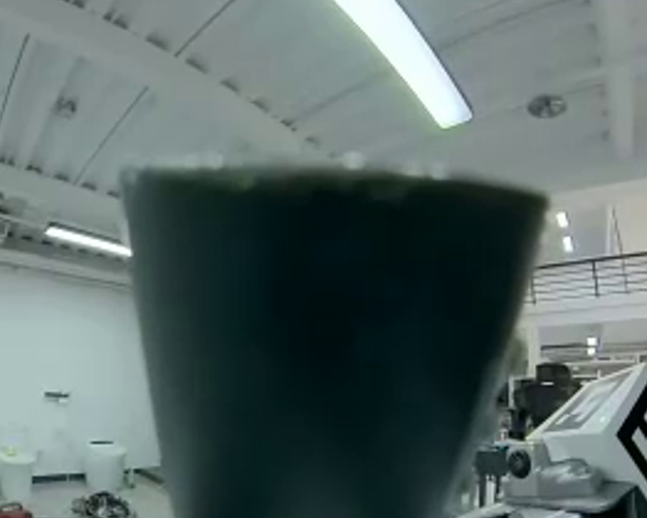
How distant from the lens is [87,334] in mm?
4209

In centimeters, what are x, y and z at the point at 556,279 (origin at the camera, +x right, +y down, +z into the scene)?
(395.0, 20.2, 598.2)

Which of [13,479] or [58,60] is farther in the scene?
[13,479]

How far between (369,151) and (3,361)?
4.436 meters

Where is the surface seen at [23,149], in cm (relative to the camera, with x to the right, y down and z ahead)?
(-229.2, -100.0, 245.0)

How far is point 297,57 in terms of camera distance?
6.866 ft

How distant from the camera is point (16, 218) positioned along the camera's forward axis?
9.925ft

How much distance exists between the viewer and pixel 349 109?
2517 mm

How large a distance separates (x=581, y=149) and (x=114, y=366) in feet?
18.056

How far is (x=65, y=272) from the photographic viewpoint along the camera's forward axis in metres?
3.942

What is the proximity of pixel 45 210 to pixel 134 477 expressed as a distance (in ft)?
11.496

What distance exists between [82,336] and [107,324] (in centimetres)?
39.0

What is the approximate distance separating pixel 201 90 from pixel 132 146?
3.175 feet

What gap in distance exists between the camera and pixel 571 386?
107.43 inches

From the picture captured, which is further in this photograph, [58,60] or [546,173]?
[546,173]

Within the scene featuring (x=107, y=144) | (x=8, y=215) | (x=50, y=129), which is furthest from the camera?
(x=8, y=215)

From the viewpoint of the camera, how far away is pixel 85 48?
1587mm

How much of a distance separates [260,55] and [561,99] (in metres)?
1.579

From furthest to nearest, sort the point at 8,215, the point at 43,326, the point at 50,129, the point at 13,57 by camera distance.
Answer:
1. the point at 43,326
2. the point at 8,215
3. the point at 50,129
4. the point at 13,57

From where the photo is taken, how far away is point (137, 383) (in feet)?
14.891

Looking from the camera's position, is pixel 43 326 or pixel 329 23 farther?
pixel 43 326

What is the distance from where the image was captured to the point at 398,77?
2.247 meters

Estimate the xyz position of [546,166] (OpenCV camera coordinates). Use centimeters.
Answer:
(169.0, -75.8, 275.1)
